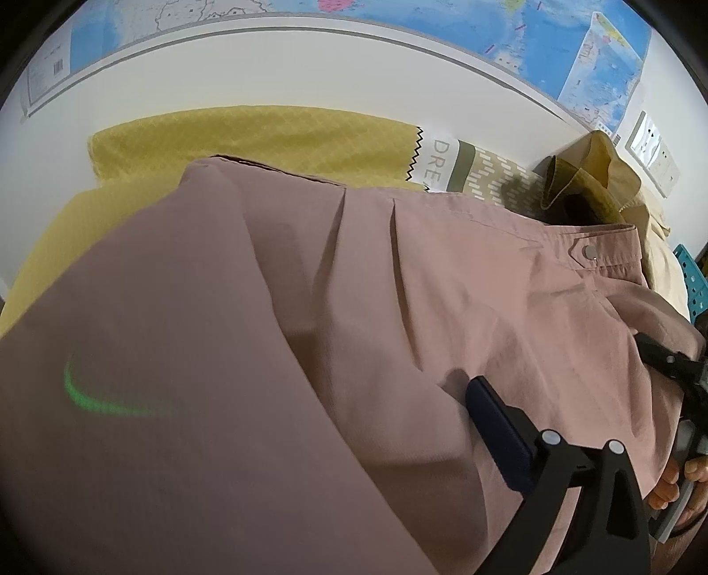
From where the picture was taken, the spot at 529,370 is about 12 centimetres away.
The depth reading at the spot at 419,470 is 8 centimetres.
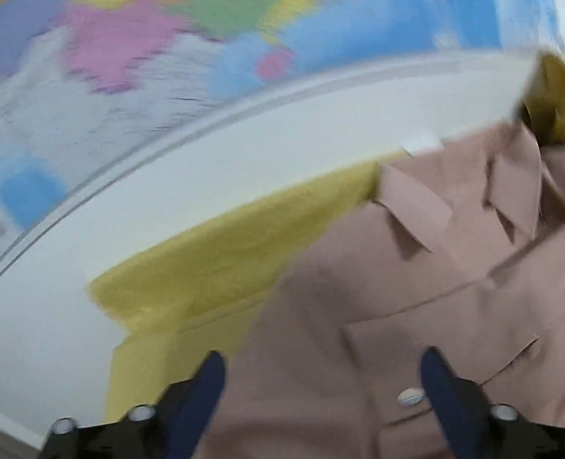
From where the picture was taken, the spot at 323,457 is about 14 centimetres away.
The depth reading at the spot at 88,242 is 36 centimetres.
